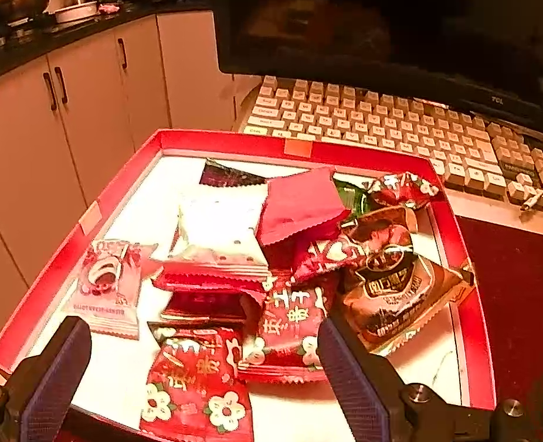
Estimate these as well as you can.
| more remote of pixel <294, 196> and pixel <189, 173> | Pixel <189, 173>. |
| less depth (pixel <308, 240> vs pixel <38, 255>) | Pixel <308, 240>. |
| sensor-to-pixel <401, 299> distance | 189 mm. |
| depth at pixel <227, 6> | 371 mm. |
